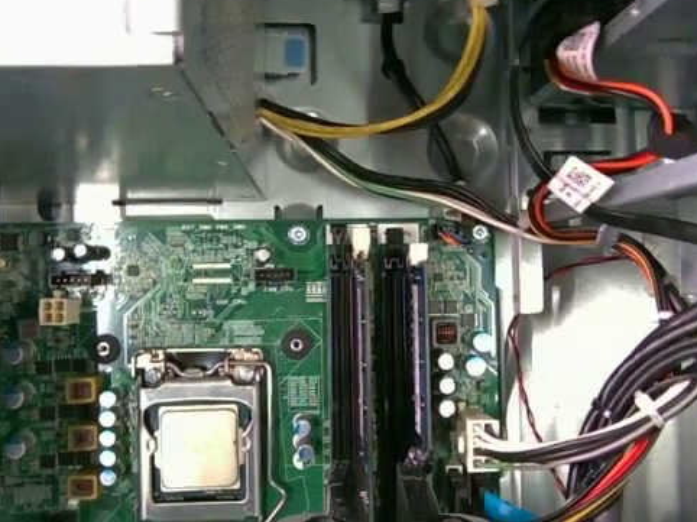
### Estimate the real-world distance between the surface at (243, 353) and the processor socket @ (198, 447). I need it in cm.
3.9 cm

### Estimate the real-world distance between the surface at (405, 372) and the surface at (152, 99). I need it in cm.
14.7 cm

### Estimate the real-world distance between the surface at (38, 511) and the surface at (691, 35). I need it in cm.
28.1 cm

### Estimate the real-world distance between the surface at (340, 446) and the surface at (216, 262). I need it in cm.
8.6 cm

